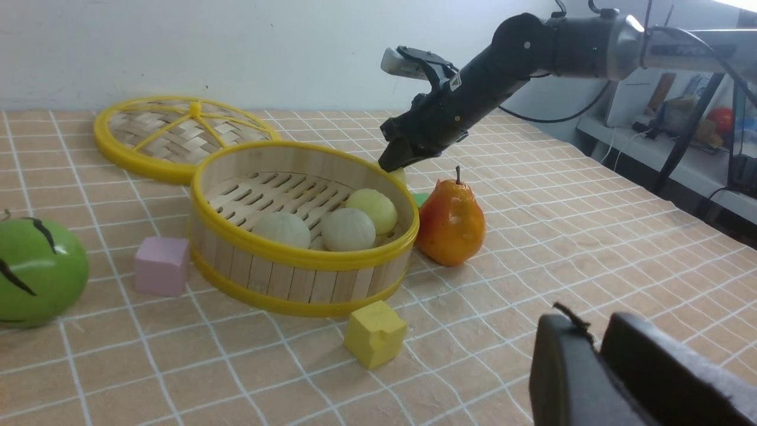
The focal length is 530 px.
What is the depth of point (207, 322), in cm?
42.3
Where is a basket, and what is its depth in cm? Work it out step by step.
Location: (295, 255)
Endpoints: (194, 217), (413, 242)
Apparent size = sqrt((413 - 194)**2 + (242 - 217)**2) = 220 px
True size ~ 19.2 cm
Distance = focal length * true size / apparent size = 530 * 19.2 / 220 = 46.3 cm
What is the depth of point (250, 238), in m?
0.425
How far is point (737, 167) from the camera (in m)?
1.094
